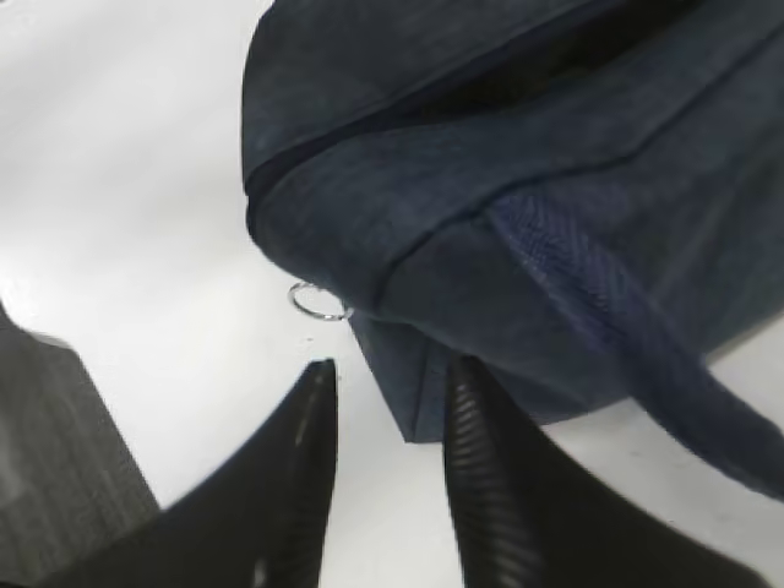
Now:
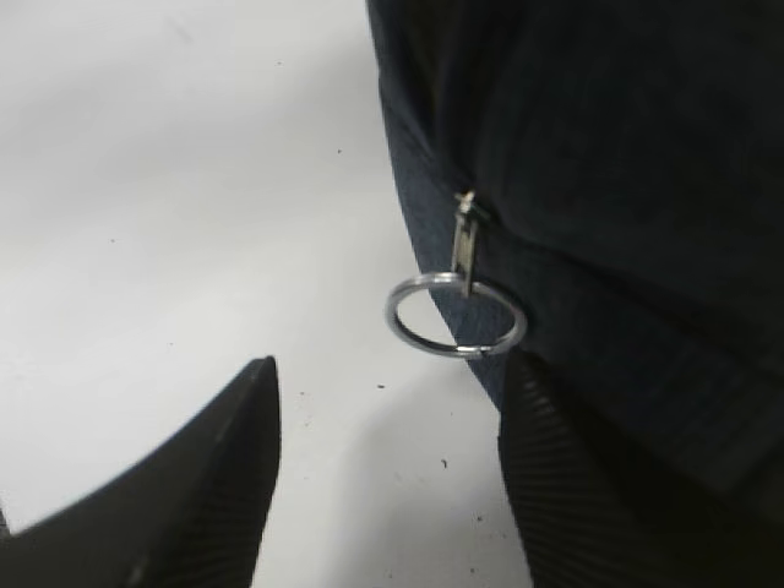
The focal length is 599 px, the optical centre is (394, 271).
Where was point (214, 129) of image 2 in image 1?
[218, 174]
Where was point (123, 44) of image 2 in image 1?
[156, 106]
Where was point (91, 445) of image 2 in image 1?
[147, 371]
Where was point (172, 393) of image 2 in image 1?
[191, 343]
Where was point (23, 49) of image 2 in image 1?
[86, 107]
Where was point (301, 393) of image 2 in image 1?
[264, 343]
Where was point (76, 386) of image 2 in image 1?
[137, 339]
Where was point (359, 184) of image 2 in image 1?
hidden
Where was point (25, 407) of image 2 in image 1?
[108, 351]
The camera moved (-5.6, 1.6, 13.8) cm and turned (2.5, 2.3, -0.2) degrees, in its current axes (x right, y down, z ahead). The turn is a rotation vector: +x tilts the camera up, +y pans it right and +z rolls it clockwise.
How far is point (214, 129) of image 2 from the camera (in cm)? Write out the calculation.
In image 1: (218, 174)
Lens distortion: small
Corrected for the turn = (218, 174) rotated by (-2.5, -2.3, 0.2) degrees = (193, 199)
Shift in y = 199 − 129 = 70 px
Pixels from centre = 199 − 271 = -72 px
Depth = (focal length × move down − pixels from centre × move ahead) ÷ shift = (599 × 1.6 − (-72) × 13.8) ÷ 70 = (958.4 − (-993.6)) ÷ 70 = 1952 ÷ 70 = 27.9 cm
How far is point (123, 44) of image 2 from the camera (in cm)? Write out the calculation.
In image 1: (156, 106)
Lens distortion: small
Corrected for the turn = (156, 106) rotated by (-2.5, -2.3, 0.2) degrees = (131, 130)
Shift in y = 130 − 44 = 86 px
Pixels from centre = 130 − 271 = -141 px
Depth = (focal length × move down − pixels from centre × move ahead) ÷ shift = (599 × 1.6 − (-141) × 13.8) ÷ 86 = (958.4 − (-1945.8)) ÷ 86 = 2904.2 ÷ 86 = 33.8 cm
